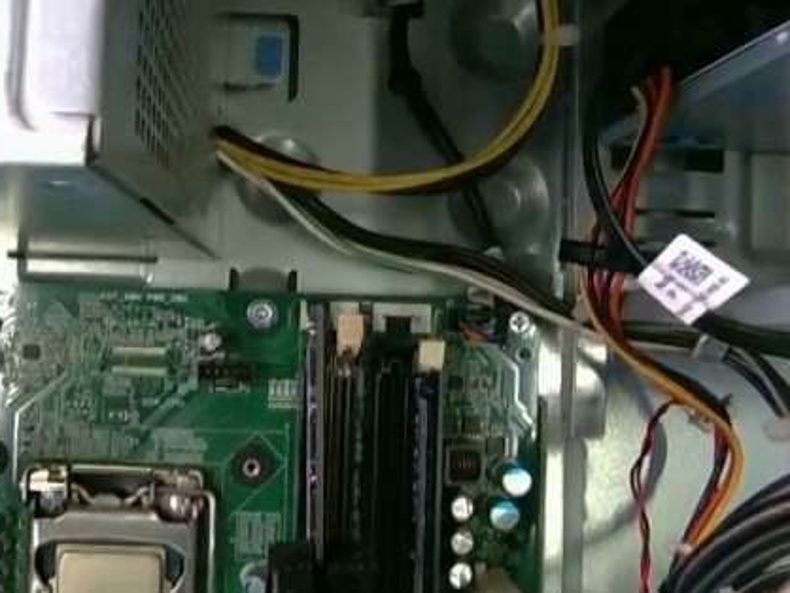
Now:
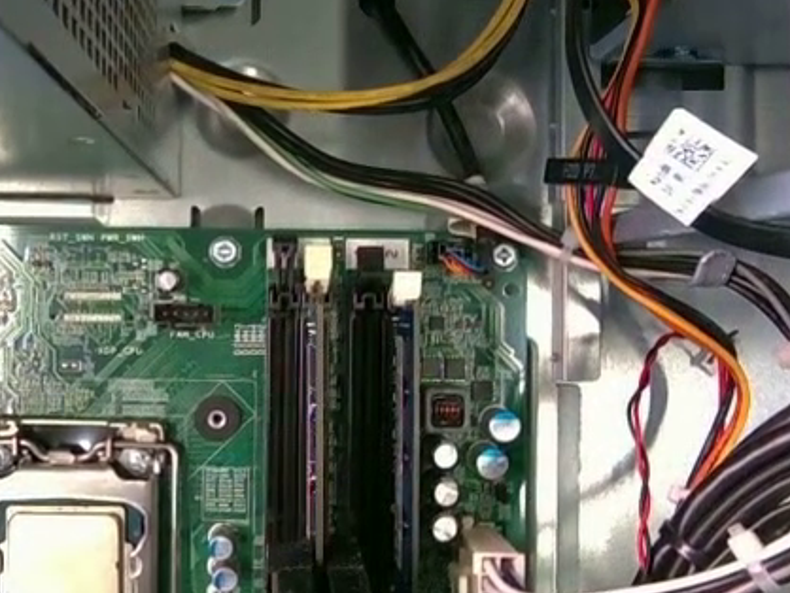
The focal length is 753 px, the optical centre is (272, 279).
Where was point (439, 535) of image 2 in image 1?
[455, 581]
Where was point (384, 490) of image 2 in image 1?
[405, 538]
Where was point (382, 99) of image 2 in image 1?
[413, 183]
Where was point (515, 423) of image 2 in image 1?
[526, 478]
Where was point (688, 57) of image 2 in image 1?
[692, 142]
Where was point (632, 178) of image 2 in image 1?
[639, 279]
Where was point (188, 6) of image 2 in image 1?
[230, 83]
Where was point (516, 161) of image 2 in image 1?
[531, 231]
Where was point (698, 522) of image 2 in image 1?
[692, 584]
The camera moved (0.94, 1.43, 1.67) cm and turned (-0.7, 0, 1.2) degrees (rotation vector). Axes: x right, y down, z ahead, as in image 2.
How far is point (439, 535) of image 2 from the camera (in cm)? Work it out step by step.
Same point in image 1: (455, 581)
Lens distortion: small
Corrected for the turn = (455, 581) rotated by (0.7, 0, -1.2) degrees = (460, 567)
Parallax in y = 567 - 535 = 32 px
Pixels from centre = 567 - 279 = 288 px
Depth = (focal length * move down - pixels from centre * move ahead) / parallax = (753 * 1.43 - 288 * 1.67) / 32 = (1076.79 - 480.96) / 32 = 595.83 / 32 = 18.6 cm
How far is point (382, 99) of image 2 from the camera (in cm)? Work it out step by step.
Same point in image 1: (413, 183)
Lens distortion: small
Corrected for the turn = (413, 183) rotated by (0.7, 0, -1.2) degrees = (411, 171)
Parallax in y = 171 - 99 = 72 px
Pixels from centre = 171 - 279 = -108 px
Depth = (focal length * move down - pixels from centre * move ahead) / parallax = (753 * 1.43 - (-108) * 1.67) / 72 = (1076.79 - (-180.36)) / 72 = 1257.15 / 72 = 17.5 cm
